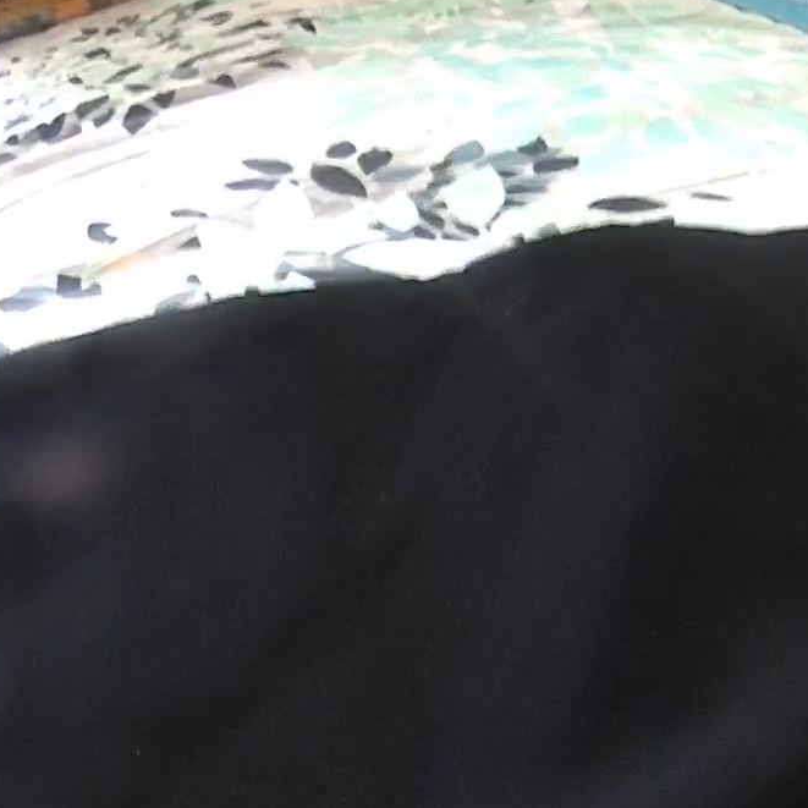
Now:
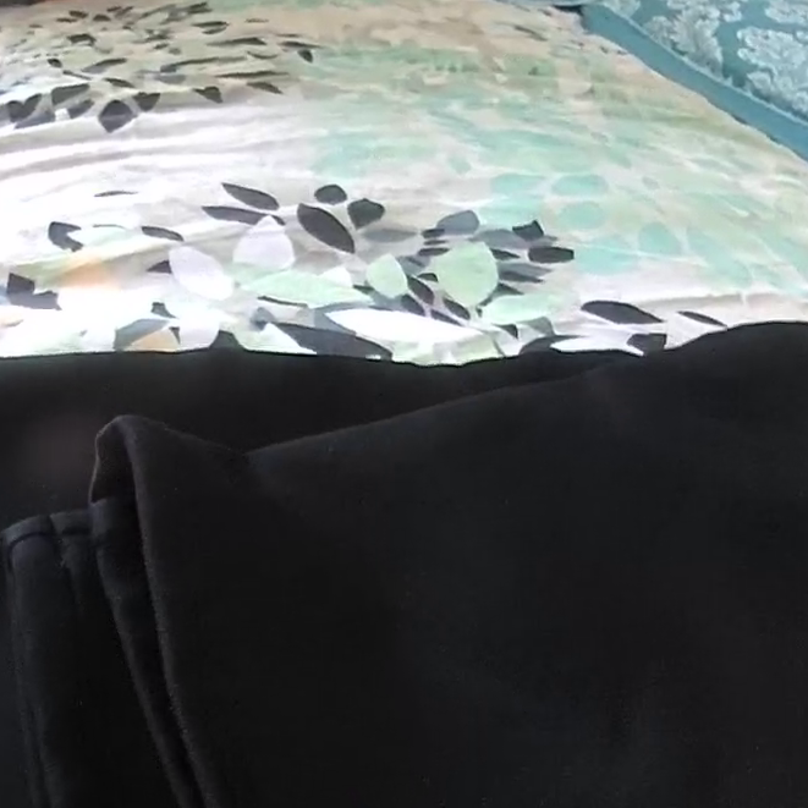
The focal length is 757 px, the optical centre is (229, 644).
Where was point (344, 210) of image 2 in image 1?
[354, 162]
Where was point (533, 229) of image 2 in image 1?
[537, 145]
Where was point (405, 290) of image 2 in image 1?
[416, 221]
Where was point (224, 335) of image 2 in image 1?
[250, 290]
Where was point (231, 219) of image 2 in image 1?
[251, 189]
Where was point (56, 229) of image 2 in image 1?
[94, 229]
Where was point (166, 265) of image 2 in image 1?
[196, 241]
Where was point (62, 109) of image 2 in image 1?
[88, 121]
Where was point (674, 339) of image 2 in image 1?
[681, 220]
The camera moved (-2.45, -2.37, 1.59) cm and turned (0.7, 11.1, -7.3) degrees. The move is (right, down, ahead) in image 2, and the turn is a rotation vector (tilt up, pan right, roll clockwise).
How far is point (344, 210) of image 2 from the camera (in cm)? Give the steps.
In image 1: (354, 162)
Lens distortion: too large to triangulate
Estimated depth ≈ 30.9 cm
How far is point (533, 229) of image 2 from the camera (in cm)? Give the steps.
In image 1: (537, 145)
Lens distortion: too large to triangulate
Estimated depth ≈ 30.6 cm
